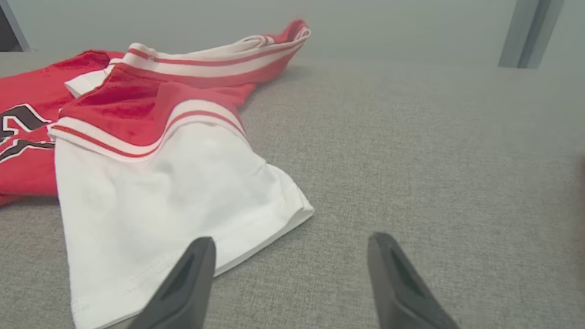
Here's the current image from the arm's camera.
* **camera range to the surface at (237, 260):** 0.180 metres
* **camera range to the surface at (280, 240):** 0.195 metres
* **camera range to the surface at (229, 313):** 0.166 metres
* **camera range to the surface at (493, 266):** 0.179 metres
* **camera range to the surface at (137, 127):** 0.242 metres
